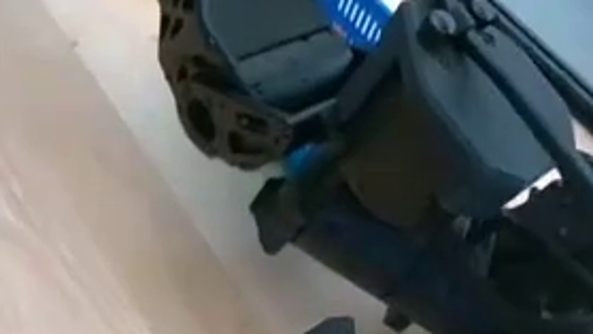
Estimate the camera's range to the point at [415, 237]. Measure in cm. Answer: 28.5 centimeters.
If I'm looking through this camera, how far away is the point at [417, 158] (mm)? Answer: 238 millimeters.
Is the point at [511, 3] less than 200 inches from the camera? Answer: Yes.
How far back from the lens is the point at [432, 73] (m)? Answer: 0.230 meters.
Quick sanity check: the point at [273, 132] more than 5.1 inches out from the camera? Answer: Yes.
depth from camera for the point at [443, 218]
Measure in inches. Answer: 10.5 inches.
